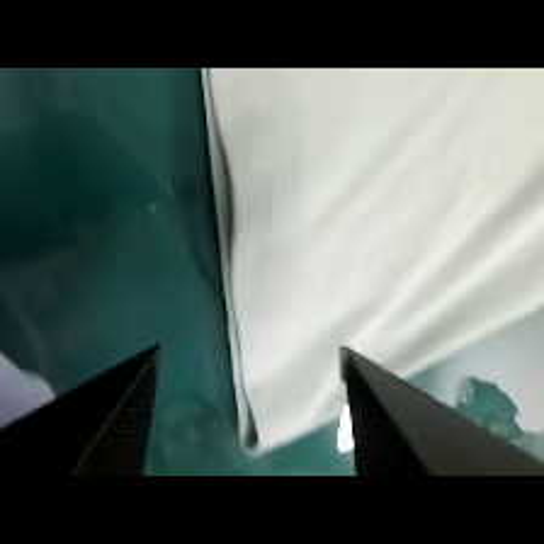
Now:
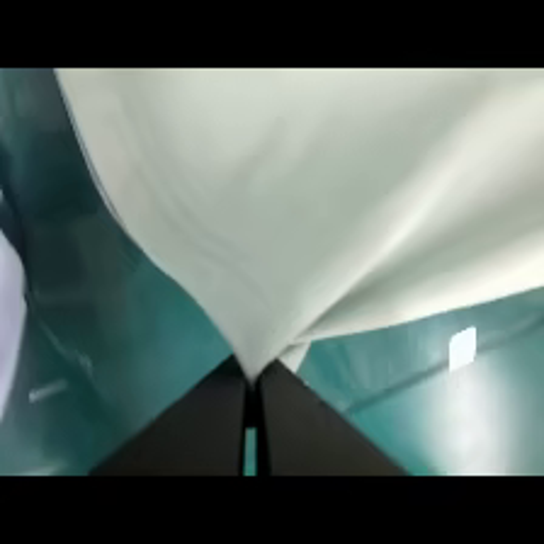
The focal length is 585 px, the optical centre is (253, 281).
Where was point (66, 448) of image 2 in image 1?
out of view
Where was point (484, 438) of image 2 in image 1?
out of view
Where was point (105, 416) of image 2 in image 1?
out of view
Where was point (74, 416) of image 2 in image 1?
out of view
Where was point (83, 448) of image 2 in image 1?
out of view
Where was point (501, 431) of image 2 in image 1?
out of view
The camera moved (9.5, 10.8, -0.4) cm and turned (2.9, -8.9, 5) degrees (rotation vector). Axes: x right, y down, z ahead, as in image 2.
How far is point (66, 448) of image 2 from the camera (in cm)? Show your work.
Same point in image 1: out of view, so can't triangulate
Depth ≈ 30.2 cm
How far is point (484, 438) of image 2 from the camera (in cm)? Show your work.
Same point in image 1: out of view, so can't triangulate
Depth ≈ 42.5 cm
